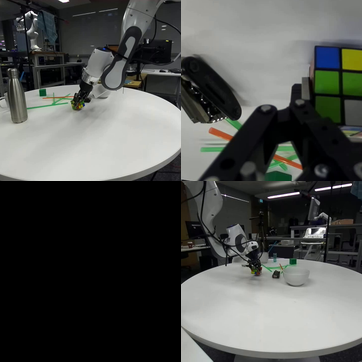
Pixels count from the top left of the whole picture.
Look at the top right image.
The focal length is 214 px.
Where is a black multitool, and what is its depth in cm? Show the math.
Location: (208, 82)
Opposite edges: (182, 107), (216, 72)
Apparent span = sqrt((216 - 182)^2 + (107 - 72)^2) = 49 px
True span ≈ 4.5 cm
Distance = focal length * true span / apparent span = 214 * 4.5 / 49 = 19.7 cm
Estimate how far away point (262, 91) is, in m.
0.233
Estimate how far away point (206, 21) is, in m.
0.163
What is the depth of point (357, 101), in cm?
14.2
